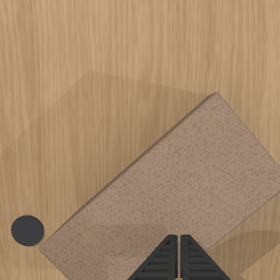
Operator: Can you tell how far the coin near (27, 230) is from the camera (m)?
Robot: 0.229 meters
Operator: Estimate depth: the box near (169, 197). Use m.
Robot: 0.158 meters
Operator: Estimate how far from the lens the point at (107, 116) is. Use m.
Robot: 0.217 meters
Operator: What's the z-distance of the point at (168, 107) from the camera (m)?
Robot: 0.211 meters
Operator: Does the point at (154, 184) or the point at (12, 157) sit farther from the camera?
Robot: the point at (12, 157)
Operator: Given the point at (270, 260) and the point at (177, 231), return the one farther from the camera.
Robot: the point at (270, 260)
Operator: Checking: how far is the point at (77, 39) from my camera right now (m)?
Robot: 0.214 meters
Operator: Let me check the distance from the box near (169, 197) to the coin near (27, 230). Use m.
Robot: 0.116 meters
